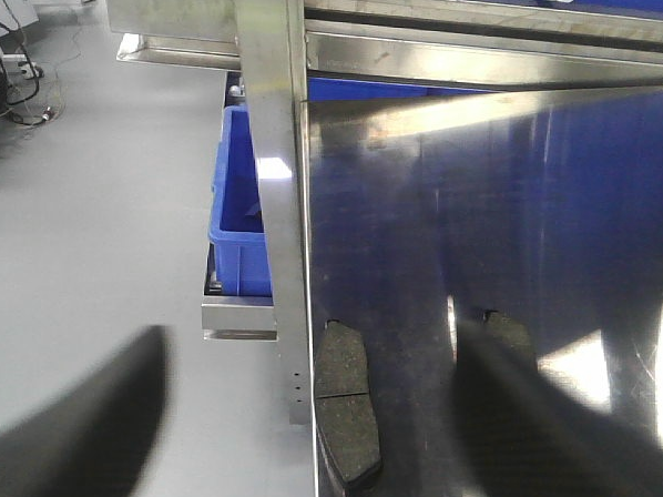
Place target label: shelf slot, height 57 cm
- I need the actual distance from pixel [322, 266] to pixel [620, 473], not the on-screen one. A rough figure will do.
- 34cm
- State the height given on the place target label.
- 57 cm
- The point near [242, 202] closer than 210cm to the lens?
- yes
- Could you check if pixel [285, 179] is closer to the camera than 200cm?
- yes
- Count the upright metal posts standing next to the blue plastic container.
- There is one upright metal post.
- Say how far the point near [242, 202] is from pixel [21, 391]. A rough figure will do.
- 62cm
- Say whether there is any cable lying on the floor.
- Yes, there is.
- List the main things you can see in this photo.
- A shiny metal surface and frame, a blue plastic bin, dark gripper pads, a grey floor and some cables.
